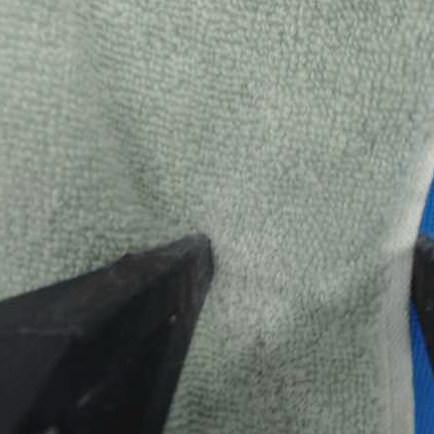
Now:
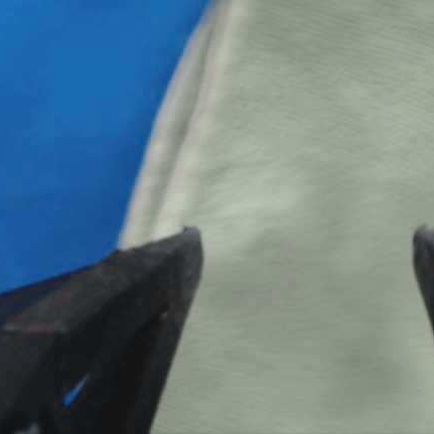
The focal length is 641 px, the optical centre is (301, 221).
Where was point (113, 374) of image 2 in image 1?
on the gripper
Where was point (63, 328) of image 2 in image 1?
on the gripper
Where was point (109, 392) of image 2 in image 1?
on the gripper
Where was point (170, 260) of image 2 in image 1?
on the gripper
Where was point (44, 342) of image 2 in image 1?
on the gripper
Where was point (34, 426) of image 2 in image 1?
on the gripper
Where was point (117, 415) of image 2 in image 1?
on the gripper
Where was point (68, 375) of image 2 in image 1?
on the gripper
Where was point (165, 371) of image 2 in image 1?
on the gripper
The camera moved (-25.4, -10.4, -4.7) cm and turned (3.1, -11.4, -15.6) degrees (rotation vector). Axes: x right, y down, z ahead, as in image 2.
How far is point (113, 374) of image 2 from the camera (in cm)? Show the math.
In image 1: it moves with the camera, so can't triangulate
Depth ≈ 13.1 cm
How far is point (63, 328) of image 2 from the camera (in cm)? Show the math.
In image 1: it moves with the camera, so can't triangulate
Depth ≈ 9.5 cm
